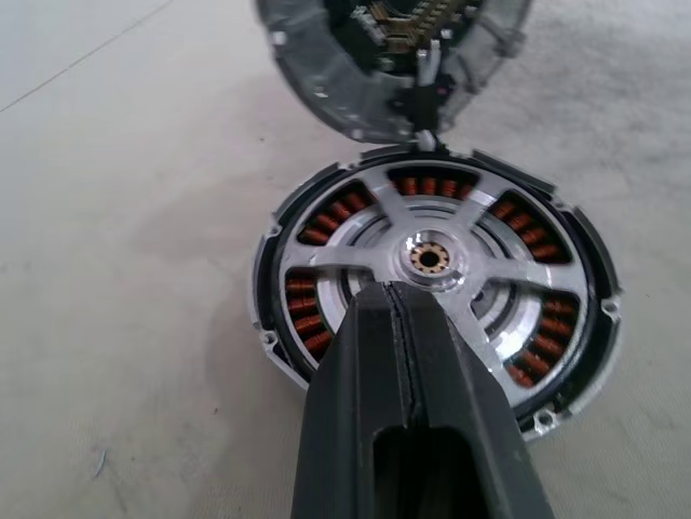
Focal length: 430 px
Question: Q: distance between pixel 233,467 and the spoked rotor @ 432,256 (centimetres)?
Answer: approximately 7.6 centimetres

Question: Quick one: depth of the spoked rotor @ 432,256 (centimetres)?
Answer: approximately 11.1 centimetres

Question: Need depth of pixel 188,169 from the camera. (Unit: centimetres)
Answer: approximately 17.9 centimetres

Question: For this image, determine the depth of pixel 81,324. (Unit: centimetres)
Answer: approximately 13.7 centimetres

Question: Please identify which of pixel 233,467 and pixel 18,257 is nearest the camera.
Answer: pixel 233,467

